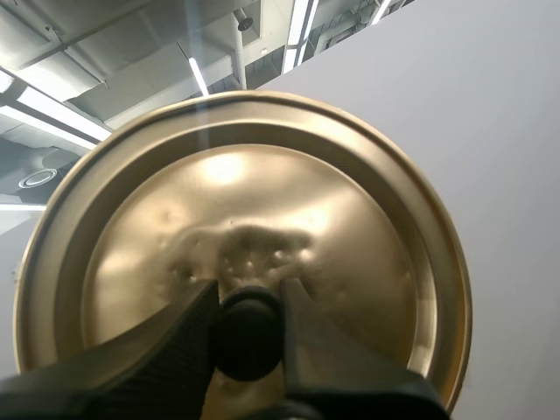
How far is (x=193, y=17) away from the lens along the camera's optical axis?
2.670 m

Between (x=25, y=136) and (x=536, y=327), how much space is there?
9.638 ft

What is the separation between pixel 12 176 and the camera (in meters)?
2.418

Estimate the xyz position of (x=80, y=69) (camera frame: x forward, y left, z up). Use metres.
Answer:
(2.544, 1.557, 1.055)

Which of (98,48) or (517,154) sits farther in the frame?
(98,48)

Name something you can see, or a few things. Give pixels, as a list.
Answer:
- lid (262, 202)

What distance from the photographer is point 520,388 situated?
439 mm

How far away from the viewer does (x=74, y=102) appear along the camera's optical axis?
289.0 centimetres

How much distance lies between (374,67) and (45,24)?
8.256ft

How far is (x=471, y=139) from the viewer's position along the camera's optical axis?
0.435 metres

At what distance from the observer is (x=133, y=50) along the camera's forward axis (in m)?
2.658

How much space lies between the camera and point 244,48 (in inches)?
133.04

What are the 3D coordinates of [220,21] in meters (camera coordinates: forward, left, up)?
(2.835, 0.547, 1.576)

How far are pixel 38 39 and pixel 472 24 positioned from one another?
2665mm

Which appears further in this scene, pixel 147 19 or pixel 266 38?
pixel 266 38

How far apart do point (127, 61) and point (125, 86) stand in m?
0.296

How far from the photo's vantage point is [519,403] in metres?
0.439

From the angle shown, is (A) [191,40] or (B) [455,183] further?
(A) [191,40]
